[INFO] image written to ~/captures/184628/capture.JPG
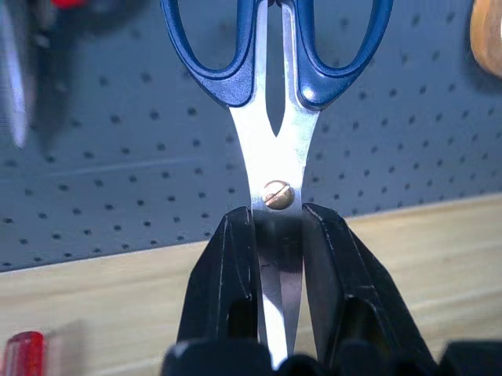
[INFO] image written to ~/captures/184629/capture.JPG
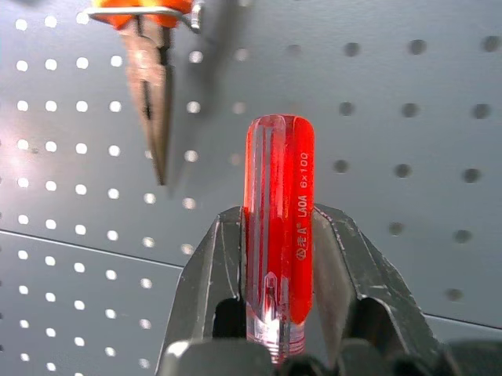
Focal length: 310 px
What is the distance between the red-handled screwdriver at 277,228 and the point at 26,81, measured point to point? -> The point at 26,81 lies at a distance from the red-handled screwdriver at 277,228 of about 171 millimetres.
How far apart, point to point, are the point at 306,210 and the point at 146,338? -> The point at 146,338 lies at a distance from the point at 306,210 of about 135 millimetres.
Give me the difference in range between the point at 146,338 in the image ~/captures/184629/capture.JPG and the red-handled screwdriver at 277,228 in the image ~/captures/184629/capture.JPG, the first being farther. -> The point at 146,338 in the image ~/captures/184629/capture.JPG sits deeper in the scene than the red-handled screwdriver at 277,228 in the image ~/captures/184629/capture.JPG, by 80 millimetres.
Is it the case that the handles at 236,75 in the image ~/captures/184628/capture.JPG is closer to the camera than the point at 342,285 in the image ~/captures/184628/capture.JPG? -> No.
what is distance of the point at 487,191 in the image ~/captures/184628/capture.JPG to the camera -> The z-distance from the camera to the point at 487,191 in the image ~/captures/184628/capture.JPG is 332 millimetres.
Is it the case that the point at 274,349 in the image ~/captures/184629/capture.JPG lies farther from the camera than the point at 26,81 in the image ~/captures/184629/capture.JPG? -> No.
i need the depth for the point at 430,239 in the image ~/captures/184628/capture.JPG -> The estimated depth of the point at 430,239 in the image ~/captures/184628/capture.JPG from the camera is 299 millimetres.
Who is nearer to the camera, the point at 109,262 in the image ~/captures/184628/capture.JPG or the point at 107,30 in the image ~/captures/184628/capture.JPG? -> Of the point at 109,262 in the image ~/captures/184628/capture.JPG and the point at 107,30 in the image ~/captures/184628/capture.JPG, the shallower in depth is the point at 107,30 in the image ~/captures/184628/capture.JPG.
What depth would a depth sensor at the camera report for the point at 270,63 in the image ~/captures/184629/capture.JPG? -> The point at 270,63 in the image ~/captures/184629/capture.JPG lies at roughly 147 millimetres from the camera.
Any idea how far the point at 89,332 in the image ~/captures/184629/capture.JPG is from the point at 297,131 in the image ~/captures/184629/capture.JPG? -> Going straight from the point at 89,332 in the image ~/captures/184629/capture.JPG to the point at 297,131 in the image ~/captures/184629/capture.JPG covers 176 millimetres.
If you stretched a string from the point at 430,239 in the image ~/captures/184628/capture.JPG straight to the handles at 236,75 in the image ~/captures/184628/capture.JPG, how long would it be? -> The distance separating the point at 430,239 in the image ~/captures/184628/capture.JPG and the handles at 236,75 in the image ~/captures/184628/capture.JPG is roughly 286 millimetres.
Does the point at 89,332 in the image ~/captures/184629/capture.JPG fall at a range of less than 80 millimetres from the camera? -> No.
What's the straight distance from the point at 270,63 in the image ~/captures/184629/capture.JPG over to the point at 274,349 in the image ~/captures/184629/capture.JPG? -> In the real scene, the point at 270,63 in the image ~/captures/184629/capture.JPG and the point at 274,349 in the image ~/captures/184629/capture.JPG are separated by 121 millimetres, point to point.
